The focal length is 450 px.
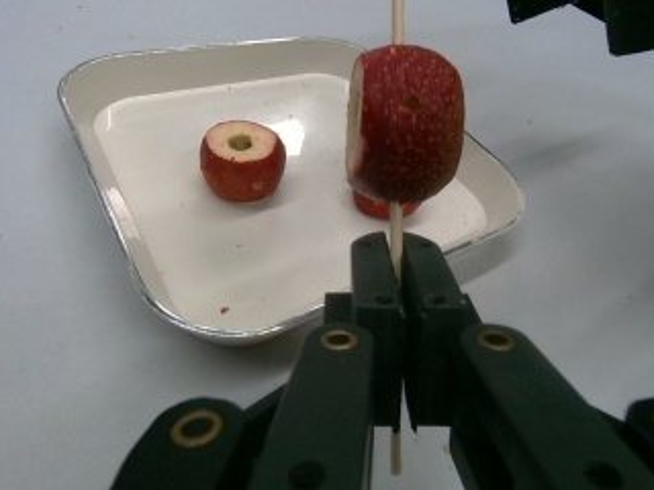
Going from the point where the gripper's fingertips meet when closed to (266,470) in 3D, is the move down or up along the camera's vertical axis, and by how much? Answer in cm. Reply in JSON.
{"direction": "down", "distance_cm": 1.6}

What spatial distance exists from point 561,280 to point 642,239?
0.063m

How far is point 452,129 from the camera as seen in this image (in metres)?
0.079

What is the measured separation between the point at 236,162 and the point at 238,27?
0.159 metres

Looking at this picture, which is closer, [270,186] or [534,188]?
[270,186]

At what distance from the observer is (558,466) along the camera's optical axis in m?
0.045

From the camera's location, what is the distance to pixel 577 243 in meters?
0.191

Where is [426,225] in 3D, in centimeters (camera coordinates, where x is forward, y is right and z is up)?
(17.9, 4.0, 0.8)

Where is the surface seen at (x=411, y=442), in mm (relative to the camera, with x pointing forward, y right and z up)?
(121, 23, -54)

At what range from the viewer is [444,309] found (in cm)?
7.2

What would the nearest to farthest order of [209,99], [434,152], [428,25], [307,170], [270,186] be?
[434,152], [270,186], [307,170], [209,99], [428,25]

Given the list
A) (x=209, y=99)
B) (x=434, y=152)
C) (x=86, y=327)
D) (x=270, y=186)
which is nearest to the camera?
(x=434, y=152)

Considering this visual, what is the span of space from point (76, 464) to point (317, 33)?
0.870 ft

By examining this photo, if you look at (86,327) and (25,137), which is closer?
(86,327)

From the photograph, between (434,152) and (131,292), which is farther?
(131,292)

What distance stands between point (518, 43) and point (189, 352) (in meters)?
0.340

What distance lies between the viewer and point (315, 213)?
6.78 inches

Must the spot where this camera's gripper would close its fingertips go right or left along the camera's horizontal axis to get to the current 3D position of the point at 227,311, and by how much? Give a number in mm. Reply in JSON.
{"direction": "left", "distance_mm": 45}

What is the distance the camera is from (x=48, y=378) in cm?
11.9

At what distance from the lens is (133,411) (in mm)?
117

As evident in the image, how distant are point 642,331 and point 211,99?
20.8cm

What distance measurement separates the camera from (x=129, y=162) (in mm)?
175

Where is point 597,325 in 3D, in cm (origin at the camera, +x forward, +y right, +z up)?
(16.1, 10.2, -3.0)

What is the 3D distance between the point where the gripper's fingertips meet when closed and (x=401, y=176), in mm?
38

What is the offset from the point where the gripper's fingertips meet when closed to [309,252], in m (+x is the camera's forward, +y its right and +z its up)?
(0.046, -0.020, 0.005)

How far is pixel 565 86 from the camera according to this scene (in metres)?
0.301

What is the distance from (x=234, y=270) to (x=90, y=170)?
2.18 inches
